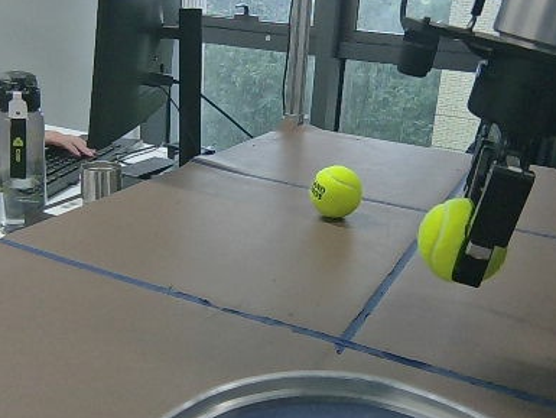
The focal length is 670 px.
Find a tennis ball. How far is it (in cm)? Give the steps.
Location: (335, 191)
Opposite edges: (317, 209), (354, 172)
Apparent span = sqrt((354 - 317)^2 + (209 - 172)^2) = 52 px
Actual span: about 6.7 cm
Distance from the camera = focal length * actual span / apparent span = 670 * 6.7 / 52 = 86.3 cm
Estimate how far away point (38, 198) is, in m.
1.01
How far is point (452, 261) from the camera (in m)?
0.48
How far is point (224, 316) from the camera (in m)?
0.60
